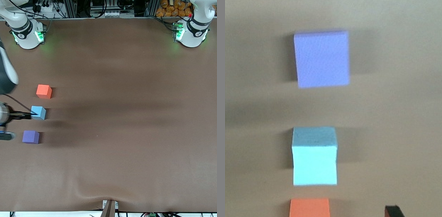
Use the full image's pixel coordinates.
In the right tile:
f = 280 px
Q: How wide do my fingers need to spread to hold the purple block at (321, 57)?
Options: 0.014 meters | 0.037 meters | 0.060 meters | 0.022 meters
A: 0.060 meters
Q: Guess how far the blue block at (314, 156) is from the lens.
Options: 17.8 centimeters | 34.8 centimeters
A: 34.8 centimeters
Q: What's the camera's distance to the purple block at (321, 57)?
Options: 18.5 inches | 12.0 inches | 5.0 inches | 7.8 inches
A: 12.0 inches
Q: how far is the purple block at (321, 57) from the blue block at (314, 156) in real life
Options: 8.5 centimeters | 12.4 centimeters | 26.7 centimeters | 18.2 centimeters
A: 12.4 centimeters
